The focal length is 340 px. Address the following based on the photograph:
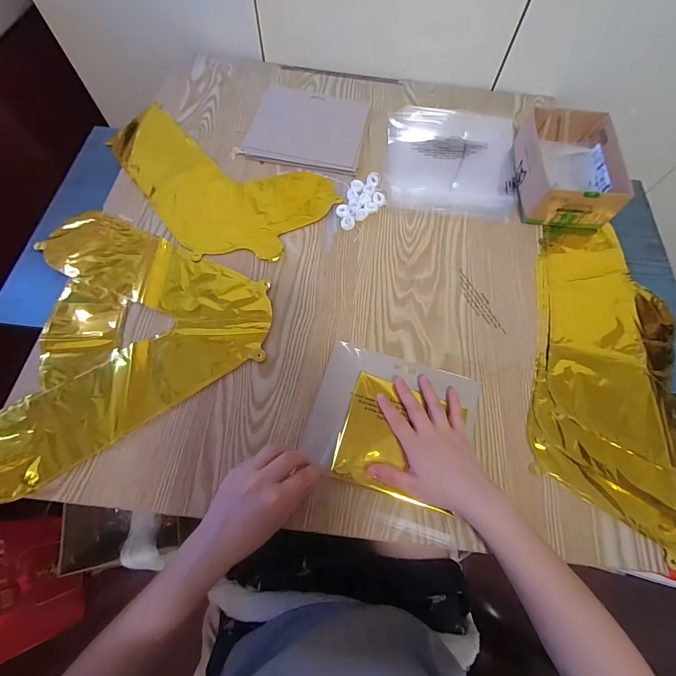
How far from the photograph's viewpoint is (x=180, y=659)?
1.748ft

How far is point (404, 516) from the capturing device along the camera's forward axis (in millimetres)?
379

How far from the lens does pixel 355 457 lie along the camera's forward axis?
39.4 cm

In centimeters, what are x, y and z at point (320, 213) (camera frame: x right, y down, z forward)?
(-2.7, -19.6, 54.0)

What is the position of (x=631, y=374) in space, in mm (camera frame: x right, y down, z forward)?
(395, 49, 462)

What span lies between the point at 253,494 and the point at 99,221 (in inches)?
18.99

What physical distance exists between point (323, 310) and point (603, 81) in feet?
4.665

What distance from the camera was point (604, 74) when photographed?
3.779ft

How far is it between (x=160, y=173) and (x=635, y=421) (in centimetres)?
77.5

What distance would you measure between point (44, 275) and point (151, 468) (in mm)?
389

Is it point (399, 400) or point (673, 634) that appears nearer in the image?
point (399, 400)

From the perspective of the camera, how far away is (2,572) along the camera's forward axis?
0.745m

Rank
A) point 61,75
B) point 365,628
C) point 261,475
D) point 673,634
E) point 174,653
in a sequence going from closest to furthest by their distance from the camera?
point 261,475, point 365,628, point 174,653, point 61,75, point 673,634

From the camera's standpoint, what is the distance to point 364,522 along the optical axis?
1.228 ft

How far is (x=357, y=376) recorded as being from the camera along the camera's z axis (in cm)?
43.5

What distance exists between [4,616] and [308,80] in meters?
1.262

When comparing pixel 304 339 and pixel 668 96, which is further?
pixel 668 96

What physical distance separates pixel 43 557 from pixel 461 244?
3.956 ft

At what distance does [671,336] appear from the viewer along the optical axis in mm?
504

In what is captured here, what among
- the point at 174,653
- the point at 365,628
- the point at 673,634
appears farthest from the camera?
the point at 673,634

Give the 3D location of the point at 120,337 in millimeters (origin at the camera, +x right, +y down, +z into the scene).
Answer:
(-285, 0, 449)

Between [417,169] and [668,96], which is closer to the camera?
[417,169]

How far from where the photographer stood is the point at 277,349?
0.450 metres
